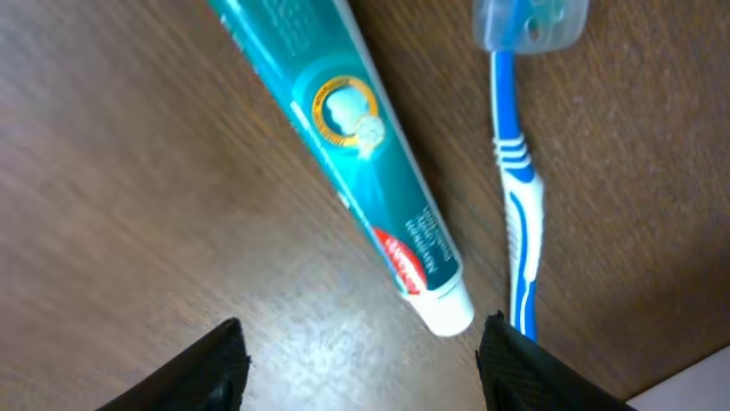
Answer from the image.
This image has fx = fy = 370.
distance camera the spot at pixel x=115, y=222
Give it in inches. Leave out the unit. 4.2
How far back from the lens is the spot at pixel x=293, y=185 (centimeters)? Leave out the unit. 11.0
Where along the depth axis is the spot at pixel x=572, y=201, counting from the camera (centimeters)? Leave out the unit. 12.4
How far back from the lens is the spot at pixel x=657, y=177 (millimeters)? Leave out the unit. 124
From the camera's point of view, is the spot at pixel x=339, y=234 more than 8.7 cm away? yes
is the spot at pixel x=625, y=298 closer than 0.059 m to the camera no
